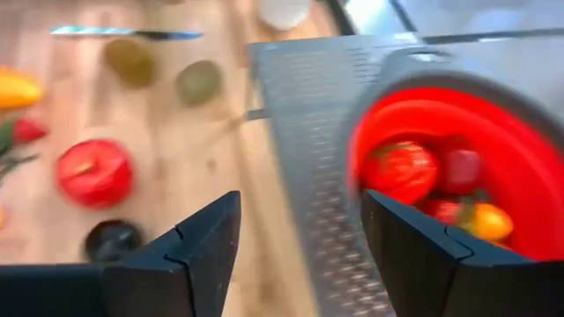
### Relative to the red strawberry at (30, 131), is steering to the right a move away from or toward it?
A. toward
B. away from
B

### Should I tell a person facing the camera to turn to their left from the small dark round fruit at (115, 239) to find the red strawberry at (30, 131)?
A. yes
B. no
B

